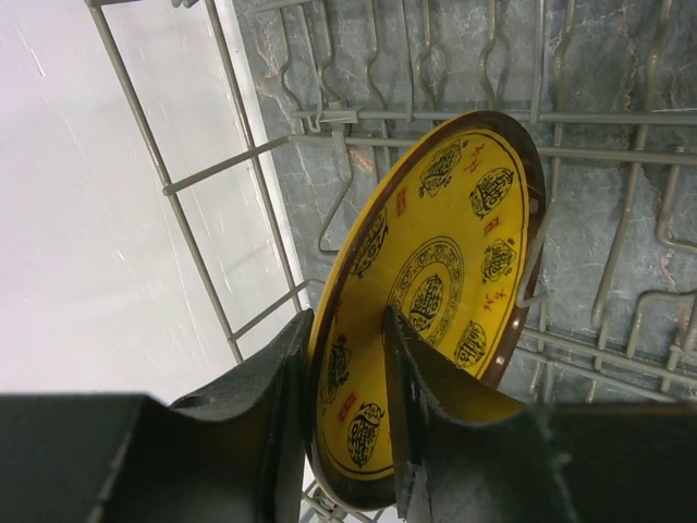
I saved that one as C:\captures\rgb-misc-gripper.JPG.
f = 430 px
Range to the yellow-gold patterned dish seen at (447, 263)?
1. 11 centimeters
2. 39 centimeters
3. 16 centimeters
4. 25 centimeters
3
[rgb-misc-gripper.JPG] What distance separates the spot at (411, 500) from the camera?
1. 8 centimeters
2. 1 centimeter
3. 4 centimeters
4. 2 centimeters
1
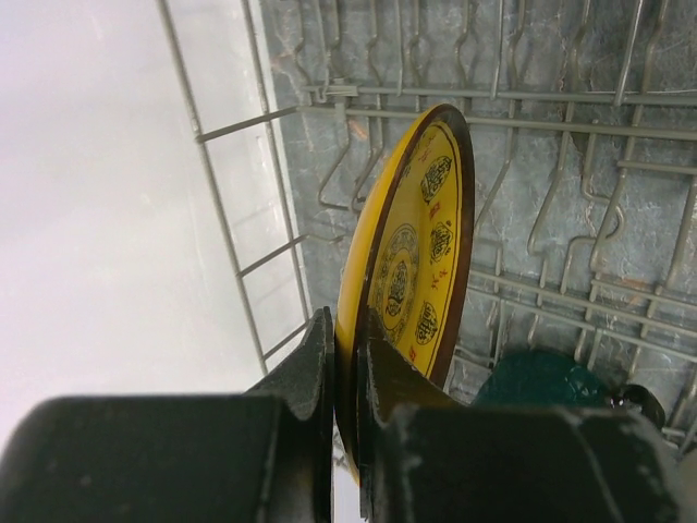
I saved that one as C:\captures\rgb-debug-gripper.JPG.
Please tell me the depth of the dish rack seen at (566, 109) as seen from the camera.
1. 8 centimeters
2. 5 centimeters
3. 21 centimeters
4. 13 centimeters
3
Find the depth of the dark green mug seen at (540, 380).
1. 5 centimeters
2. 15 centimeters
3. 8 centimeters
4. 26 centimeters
4
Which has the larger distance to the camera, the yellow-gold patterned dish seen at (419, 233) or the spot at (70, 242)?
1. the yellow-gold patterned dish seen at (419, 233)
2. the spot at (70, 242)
2
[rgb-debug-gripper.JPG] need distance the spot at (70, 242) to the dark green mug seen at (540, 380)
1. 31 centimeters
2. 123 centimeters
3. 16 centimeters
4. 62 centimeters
1
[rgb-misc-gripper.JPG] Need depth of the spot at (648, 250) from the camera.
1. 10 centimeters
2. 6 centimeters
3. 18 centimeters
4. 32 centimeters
3
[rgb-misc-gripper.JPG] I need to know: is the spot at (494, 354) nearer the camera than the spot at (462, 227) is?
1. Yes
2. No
2
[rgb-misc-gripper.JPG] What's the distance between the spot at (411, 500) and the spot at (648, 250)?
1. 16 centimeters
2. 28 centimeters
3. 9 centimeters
1
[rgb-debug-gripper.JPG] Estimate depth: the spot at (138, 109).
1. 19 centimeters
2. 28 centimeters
2
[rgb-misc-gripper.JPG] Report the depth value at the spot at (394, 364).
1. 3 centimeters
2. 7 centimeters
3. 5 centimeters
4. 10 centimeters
4
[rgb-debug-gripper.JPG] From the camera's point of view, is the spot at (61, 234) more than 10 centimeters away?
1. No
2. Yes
2
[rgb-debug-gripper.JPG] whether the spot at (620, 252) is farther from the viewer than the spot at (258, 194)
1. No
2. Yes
1
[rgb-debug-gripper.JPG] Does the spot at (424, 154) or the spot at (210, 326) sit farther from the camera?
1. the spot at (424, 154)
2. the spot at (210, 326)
2
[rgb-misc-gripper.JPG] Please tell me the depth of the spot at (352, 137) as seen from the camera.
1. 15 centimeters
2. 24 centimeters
2
